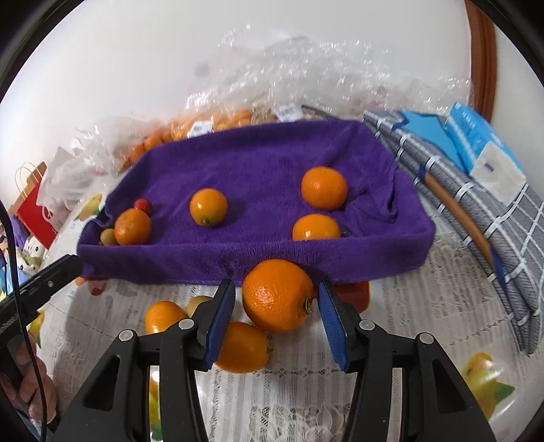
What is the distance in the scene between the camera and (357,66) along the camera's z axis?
11.01 inches

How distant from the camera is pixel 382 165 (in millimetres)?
179

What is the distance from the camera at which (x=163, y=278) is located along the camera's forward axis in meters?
0.148

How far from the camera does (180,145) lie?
0.275 metres

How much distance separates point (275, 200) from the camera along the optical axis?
197 mm

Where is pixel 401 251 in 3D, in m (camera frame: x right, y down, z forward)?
(0.079, 0.012, 0.115)

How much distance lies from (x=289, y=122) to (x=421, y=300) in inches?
9.95

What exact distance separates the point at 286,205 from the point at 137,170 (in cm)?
23.3

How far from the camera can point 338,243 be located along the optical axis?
11.8cm

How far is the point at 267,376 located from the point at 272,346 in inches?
0.81

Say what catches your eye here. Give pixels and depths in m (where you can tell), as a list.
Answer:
- small red fruit (142,204)
- purple towel-lined tray (260,192): 0.208 m
- large orange (276,295): 0.100 m
- table (419,311): 0.112 m

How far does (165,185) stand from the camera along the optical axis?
25.2 cm

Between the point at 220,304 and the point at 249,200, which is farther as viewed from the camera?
the point at 249,200

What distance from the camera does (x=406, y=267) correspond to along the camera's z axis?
0.409 ft

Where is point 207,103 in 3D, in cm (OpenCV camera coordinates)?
(-13.4, -25.0, 33.8)

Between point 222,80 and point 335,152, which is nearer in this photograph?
point 335,152

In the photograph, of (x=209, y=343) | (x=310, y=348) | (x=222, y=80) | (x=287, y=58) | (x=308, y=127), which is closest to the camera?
(x=209, y=343)

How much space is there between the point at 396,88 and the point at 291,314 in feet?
1.413
